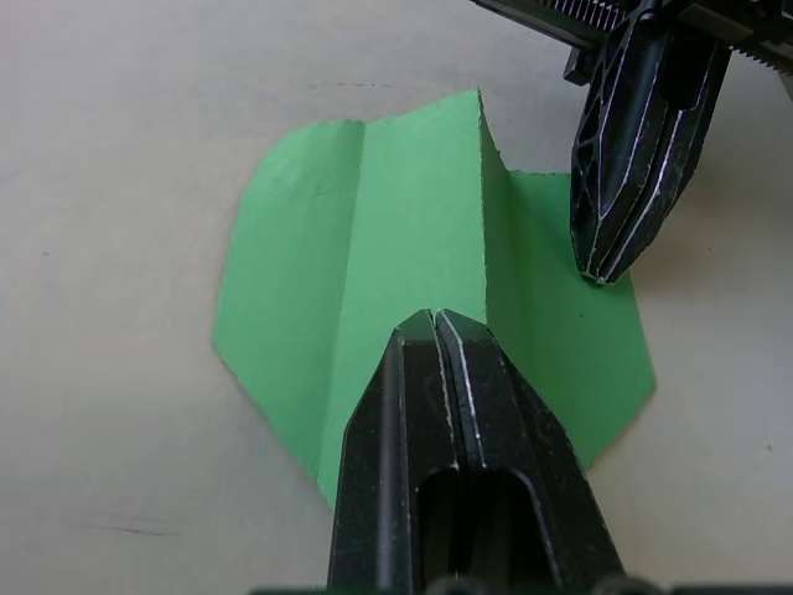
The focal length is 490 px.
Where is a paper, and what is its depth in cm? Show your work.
Pixel: (384, 220)
Edge pixels: (216, 344), (574, 268)
Apparent size = sqrt((574 - 216)^2 + (344 - 268)^2) = 366 px
Physical size: about 10.1 cm
Depth = focal length * physical size / apparent size = 490 * 10.1 / 366 = 13.5 cm
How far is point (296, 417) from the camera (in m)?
0.11
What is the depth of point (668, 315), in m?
0.14
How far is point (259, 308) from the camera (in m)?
0.13
